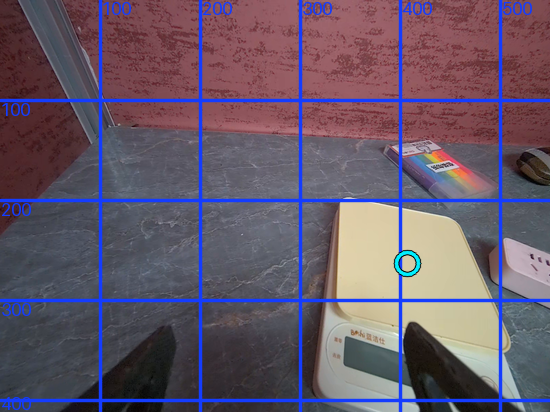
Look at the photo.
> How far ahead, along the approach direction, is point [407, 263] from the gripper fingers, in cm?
9.7 centimetres
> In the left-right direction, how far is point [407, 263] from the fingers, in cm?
Right by 10.5 centimetres
